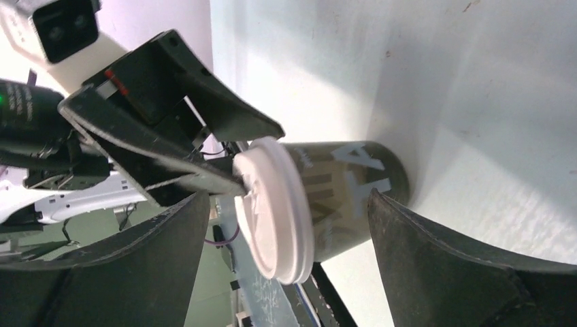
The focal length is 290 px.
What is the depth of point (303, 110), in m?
0.32
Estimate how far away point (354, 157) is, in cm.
18.6
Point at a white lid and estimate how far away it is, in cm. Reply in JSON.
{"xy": [273, 211], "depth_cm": 14.7}
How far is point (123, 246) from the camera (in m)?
0.08
